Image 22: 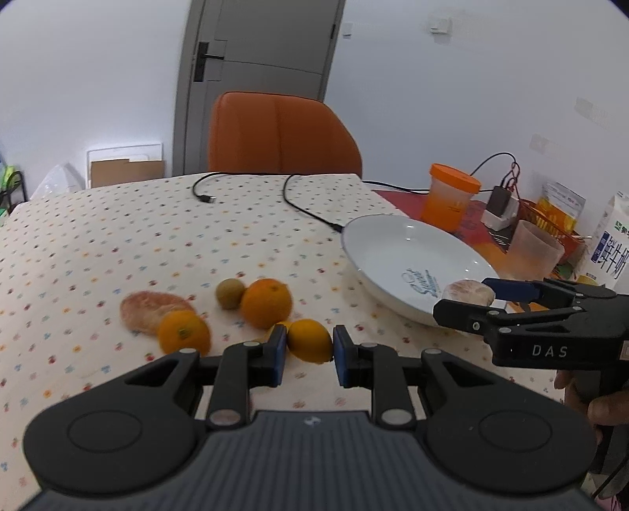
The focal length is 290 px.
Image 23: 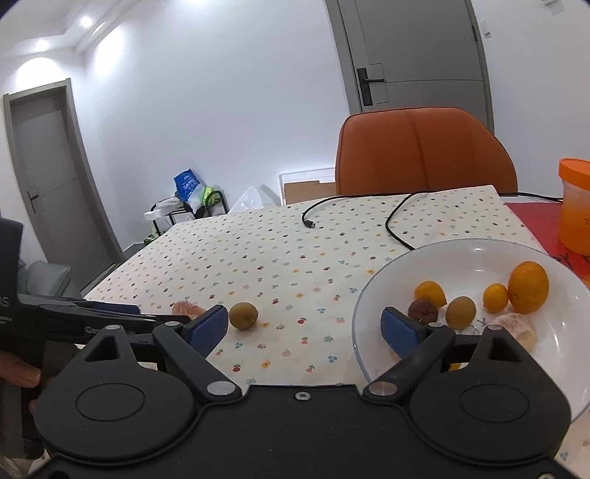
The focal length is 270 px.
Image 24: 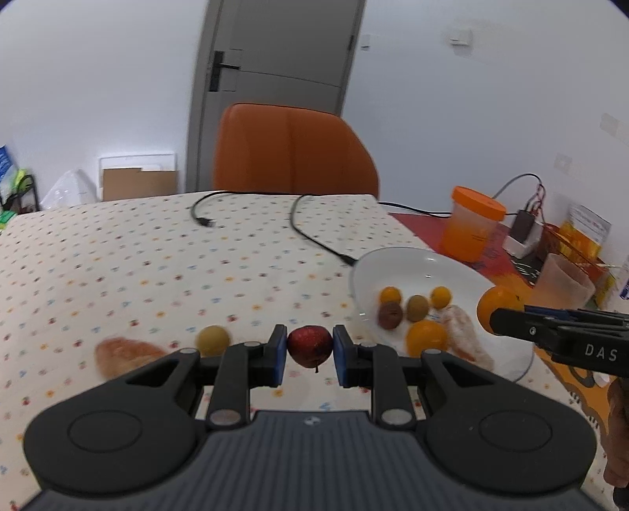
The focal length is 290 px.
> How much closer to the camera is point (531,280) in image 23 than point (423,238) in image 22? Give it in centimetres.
22.7cm
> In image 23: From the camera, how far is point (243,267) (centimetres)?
~36.7cm
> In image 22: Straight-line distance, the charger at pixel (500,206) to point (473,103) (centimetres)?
~49.0cm
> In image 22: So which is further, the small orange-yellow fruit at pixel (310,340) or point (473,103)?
point (473,103)
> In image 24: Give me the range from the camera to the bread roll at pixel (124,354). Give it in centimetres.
~16.9cm
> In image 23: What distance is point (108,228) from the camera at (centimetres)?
~229.2cm
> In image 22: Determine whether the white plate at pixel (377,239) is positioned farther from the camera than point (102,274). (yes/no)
yes
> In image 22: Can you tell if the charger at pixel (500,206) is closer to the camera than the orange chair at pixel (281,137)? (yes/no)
yes
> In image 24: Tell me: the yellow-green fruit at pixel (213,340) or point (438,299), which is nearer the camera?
the yellow-green fruit at pixel (213,340)
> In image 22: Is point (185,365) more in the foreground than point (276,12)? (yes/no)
yes
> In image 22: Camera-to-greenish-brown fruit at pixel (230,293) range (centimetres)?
~24.0cm
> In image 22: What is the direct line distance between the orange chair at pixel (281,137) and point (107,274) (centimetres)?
~58.4cm
